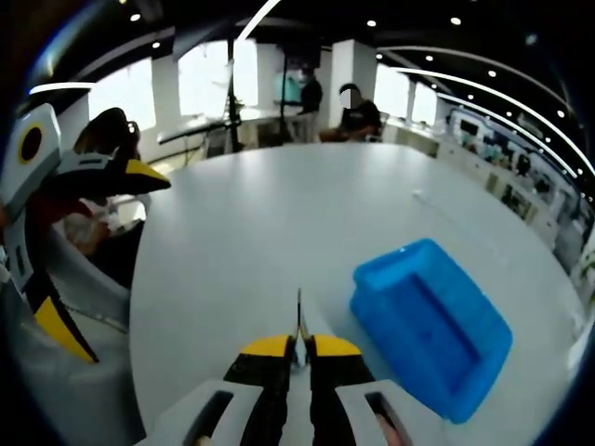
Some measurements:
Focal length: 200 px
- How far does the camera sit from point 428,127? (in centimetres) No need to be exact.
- About 349 centimeters.
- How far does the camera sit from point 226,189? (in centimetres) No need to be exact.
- About 40 centimeters.
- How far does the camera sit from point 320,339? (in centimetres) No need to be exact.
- About 9 centimeters.
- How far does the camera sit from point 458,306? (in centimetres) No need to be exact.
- About 16 centimeters.
